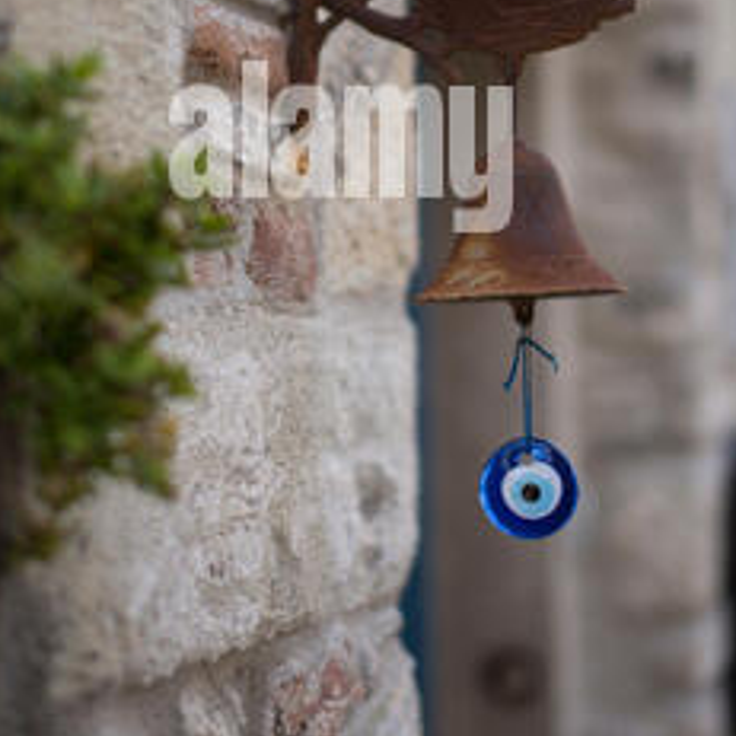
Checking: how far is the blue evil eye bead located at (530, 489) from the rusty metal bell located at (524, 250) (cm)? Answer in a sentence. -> The distance separating the blue evil eye bead located at (530, 489) and the rusty metal bell located at (524, 250) is roughly 11.1 cm.
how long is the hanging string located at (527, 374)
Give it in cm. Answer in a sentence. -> At full length, the hanging string located at (527, 374) measures close to 5.2 cm.
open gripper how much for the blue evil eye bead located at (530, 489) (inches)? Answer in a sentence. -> The physical width of the blue evil eye bead located at (530, 489) comes out to 1.8 in.
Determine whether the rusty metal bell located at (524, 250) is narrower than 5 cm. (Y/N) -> N
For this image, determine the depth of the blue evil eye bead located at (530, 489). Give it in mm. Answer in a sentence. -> Looking through the camera, the blue evil eye bead located at (530, 489) is about 1008 mm away.
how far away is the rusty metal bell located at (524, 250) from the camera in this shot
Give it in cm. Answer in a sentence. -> Looking through the camera, the rusty metal bell located at (524, 250) is about 102.4 cm away.
